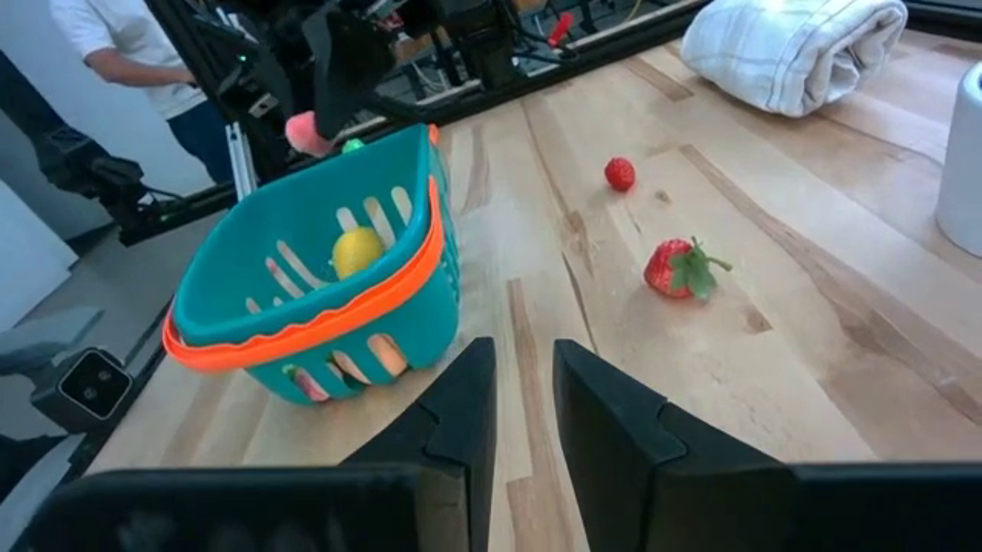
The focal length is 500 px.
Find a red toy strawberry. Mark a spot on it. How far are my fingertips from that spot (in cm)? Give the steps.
Where the fingertips would meet: pixel (537, 360), depth ≈ 10.9 cm
Red toy strawberry: pixel (677, 270), depth ≈ 27.6 cm
Forward = object depth - fingertip depth = 27.6 - 10.9 = 16.7 cm
Right of the fingertips ≈ 9.3 cm
Down from the fingertips ≈ -2.1 cm
Total distance = √(forward² + right² + down²) = √(16.7² + 9.3² + (-2.1)²) = 19.2 cm
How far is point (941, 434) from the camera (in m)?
0.189
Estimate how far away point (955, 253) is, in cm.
25.1
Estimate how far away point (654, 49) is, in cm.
66.1
